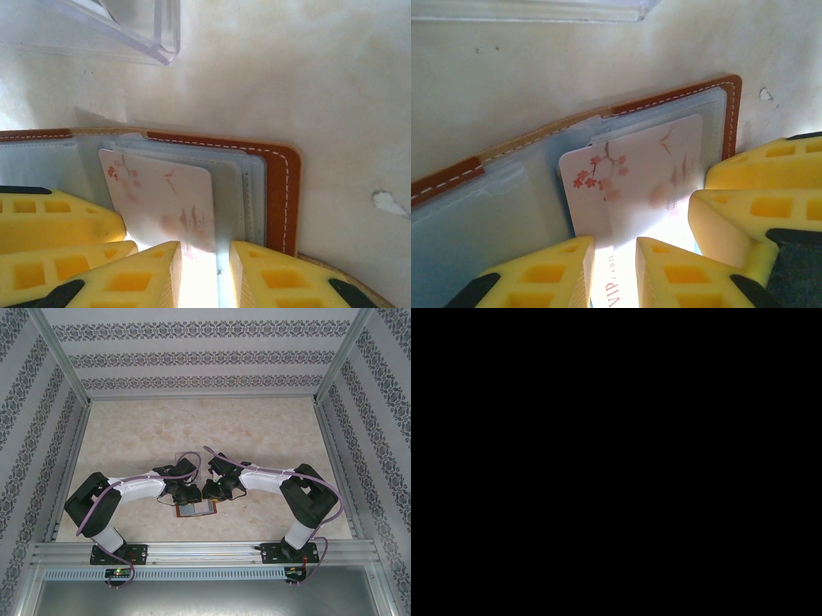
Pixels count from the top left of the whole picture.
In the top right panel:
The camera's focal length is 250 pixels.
Lining up with the pale credit card at pixel [629, 173] — what's the left/right and up/down move for the gripper? (in mm) Digits only. Positive means right and up.
[5, 28]
How far should the end effector advance along its axis to be level with the pale credit card at pixel [629, 173]? (in mm) Digits only.
8
